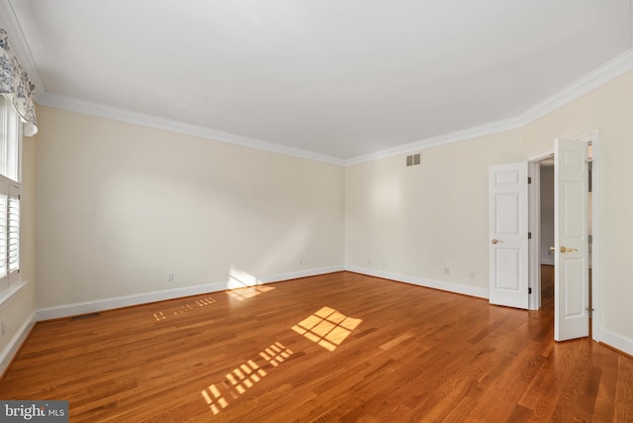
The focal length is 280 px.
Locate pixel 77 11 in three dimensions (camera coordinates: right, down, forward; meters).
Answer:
(-1.86, -1.56, 2.16)

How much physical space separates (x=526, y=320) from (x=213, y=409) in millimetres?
3872

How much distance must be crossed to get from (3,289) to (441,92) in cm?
500

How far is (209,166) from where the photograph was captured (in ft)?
16.3

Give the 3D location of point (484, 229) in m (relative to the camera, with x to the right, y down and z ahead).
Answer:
(2.80, 0.30, 4.64)

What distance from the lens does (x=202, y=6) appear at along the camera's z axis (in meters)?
2.10

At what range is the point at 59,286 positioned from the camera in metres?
3.65

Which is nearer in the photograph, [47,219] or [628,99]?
[628,99]

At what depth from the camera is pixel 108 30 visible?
7.79ft

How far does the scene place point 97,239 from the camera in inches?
154

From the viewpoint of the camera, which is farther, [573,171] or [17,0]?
[573,171]

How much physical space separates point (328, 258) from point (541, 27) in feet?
18.0

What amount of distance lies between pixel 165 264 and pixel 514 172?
5619 millimetres

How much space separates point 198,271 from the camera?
4.79 metres

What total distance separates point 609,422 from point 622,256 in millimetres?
1794

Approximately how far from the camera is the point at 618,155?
9.33 ft

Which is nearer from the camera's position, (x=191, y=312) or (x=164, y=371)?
(x=164, y=371)

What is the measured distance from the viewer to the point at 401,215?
589cm

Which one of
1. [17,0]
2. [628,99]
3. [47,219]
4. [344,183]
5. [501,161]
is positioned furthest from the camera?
[344,183]

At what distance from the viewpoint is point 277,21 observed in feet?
7.39

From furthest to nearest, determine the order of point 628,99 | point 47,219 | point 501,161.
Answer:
1. point 501,161
2. point 47,219
3. point 628,99

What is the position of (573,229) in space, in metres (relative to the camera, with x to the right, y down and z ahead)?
(2.89, 0.20, 3.12)

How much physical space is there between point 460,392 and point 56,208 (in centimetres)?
497
